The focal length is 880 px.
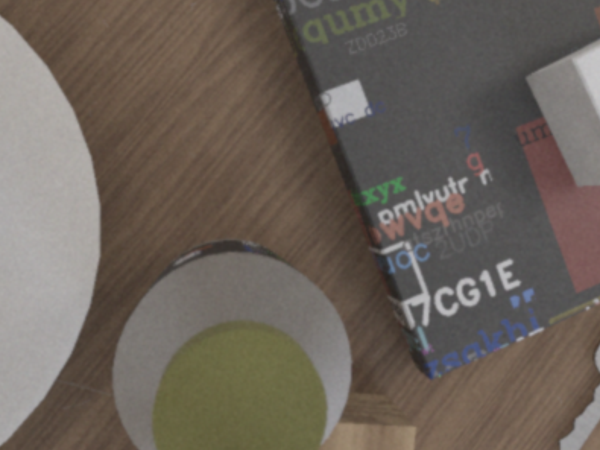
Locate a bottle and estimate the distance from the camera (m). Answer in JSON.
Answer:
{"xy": [233, 373], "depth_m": 0.158}

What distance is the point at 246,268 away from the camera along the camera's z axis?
7.60 inches

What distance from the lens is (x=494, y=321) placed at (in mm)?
275

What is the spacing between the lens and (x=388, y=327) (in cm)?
29.5

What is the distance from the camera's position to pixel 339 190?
0.960 feet

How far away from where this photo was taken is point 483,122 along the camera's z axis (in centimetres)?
27.3

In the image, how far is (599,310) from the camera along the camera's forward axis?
302 mm
